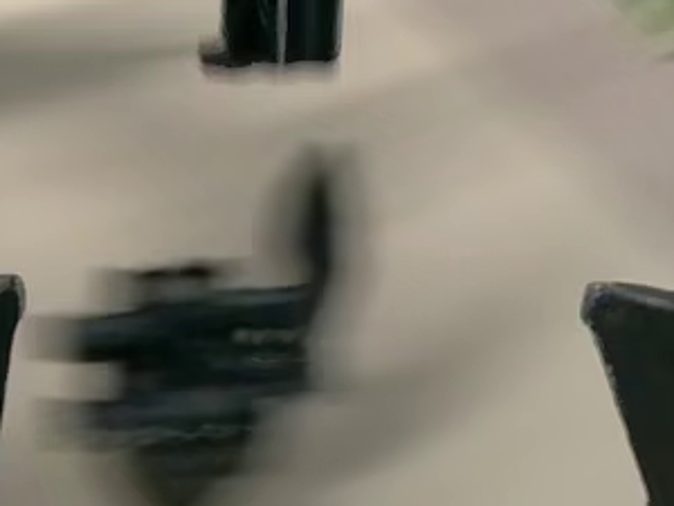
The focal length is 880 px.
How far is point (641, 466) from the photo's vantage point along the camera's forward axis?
9.9 centimetres

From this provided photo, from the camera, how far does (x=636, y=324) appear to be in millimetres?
99

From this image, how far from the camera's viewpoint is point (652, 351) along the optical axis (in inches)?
3.77

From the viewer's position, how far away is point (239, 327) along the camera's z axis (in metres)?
0.233

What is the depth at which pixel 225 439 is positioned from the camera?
0.227m

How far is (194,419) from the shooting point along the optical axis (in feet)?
0.740
